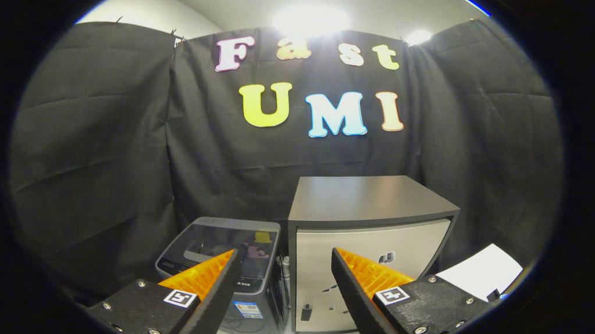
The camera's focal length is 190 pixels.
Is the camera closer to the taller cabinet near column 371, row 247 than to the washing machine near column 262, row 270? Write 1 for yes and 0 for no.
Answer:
1
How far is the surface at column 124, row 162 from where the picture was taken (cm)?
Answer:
63.0 centimetres
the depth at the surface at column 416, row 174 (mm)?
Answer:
1120 millimetres
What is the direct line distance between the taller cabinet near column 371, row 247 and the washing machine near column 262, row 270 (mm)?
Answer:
314 millimetres
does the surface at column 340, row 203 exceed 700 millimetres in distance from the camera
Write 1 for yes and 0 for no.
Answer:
0
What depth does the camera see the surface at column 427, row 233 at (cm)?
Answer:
32.1 centimetres
